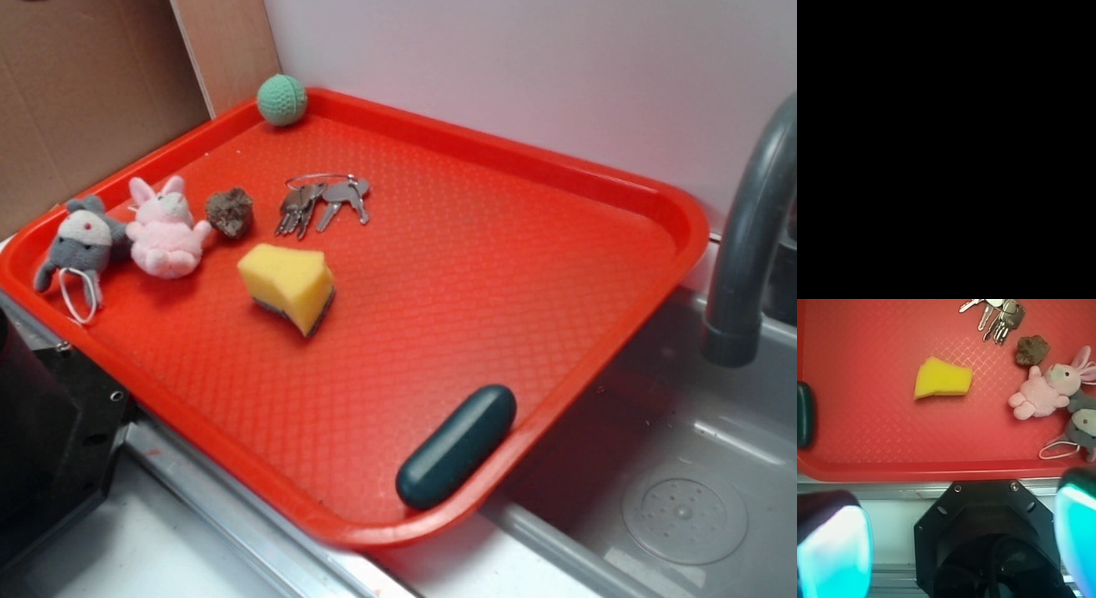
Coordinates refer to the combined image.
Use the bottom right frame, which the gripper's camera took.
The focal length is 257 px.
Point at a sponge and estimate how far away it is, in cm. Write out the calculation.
Pixel: (942, 378)
Edges: (916, 378), (972, 378)
Apparent size = 972 - 916 = 56 px
Actual size ≈ 5.7 cm
Depth = focal length * actual size / apparent size = 257 * 5.7 / 56 = 26.2 cm
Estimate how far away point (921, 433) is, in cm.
28.2
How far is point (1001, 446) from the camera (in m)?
0.282
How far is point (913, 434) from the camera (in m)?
0.282
